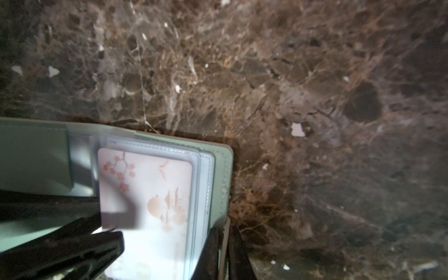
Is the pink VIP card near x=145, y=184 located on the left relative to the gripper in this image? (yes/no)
yes

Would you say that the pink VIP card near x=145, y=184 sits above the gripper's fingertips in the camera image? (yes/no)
yes

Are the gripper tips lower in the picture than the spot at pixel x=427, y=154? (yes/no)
yes

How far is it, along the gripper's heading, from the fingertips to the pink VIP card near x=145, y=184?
0.01 metres

